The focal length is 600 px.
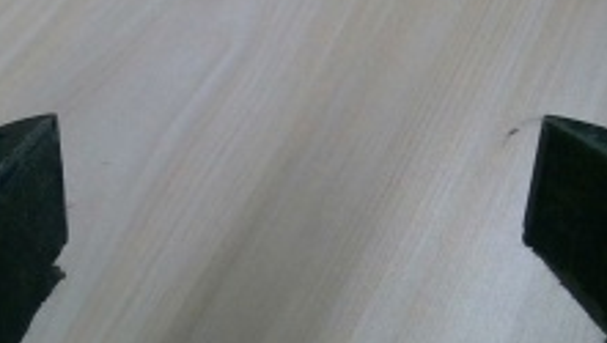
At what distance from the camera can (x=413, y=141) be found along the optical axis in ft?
0.68

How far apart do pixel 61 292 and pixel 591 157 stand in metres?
0.15

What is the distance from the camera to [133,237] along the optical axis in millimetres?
184

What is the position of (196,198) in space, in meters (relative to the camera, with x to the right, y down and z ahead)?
(-0.035, 0.009, 0.190)

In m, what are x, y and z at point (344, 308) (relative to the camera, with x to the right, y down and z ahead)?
(0.012, 0.041, 0.187)

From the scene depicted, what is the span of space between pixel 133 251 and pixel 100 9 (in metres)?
0.09

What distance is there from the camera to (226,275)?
0.18 m

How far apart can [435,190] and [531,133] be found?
0.04 metres

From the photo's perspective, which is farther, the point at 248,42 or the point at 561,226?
the point at 248,42

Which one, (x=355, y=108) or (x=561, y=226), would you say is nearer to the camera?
(x=561, y=226)

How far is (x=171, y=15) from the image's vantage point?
21.0 centimetres

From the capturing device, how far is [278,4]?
218 millimetres

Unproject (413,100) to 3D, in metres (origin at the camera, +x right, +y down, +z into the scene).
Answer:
(0.038, -0.025, 0.213)

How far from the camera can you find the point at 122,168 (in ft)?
0.62

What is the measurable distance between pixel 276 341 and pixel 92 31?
122 millimetres

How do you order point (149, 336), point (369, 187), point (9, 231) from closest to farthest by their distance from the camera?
point (9, 231)
point (149, 336)
point (369, 187)

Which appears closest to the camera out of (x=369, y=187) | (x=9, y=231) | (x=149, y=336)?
(x=9, y=231)

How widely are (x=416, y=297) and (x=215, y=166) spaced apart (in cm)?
7.5

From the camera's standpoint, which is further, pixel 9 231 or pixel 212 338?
pixel 212 338

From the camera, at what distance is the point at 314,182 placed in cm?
19.8

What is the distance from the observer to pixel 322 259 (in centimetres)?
19.1

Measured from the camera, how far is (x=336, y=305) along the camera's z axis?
18.7cm

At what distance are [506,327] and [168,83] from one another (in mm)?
132
